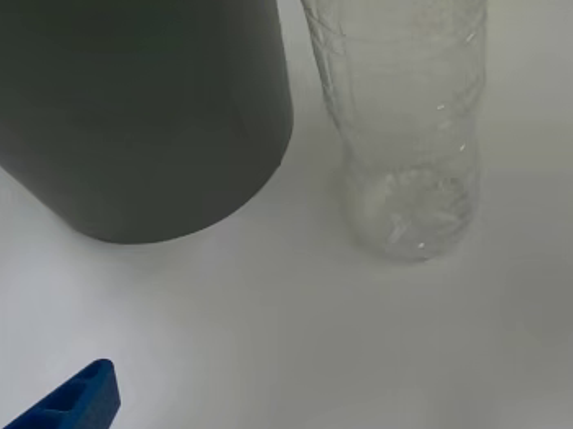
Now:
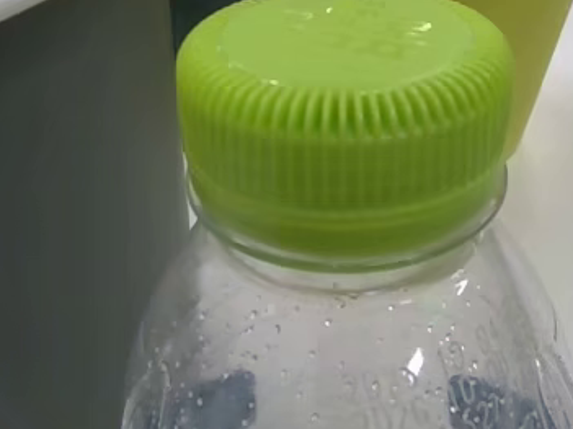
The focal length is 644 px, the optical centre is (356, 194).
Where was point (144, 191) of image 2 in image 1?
out of view
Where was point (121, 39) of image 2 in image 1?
out of view
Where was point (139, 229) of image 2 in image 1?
out of view
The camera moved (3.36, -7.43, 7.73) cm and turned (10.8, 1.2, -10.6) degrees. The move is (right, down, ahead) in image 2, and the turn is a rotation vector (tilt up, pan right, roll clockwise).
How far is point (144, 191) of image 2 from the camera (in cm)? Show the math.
Match in image 1: out of view, so can't triangulate
Estimated depth ≈ 20.0 cm
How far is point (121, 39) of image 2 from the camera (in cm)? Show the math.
Match in image 1: out of view, so can't triangulate
Estimated depth ≈ 16.0 cm
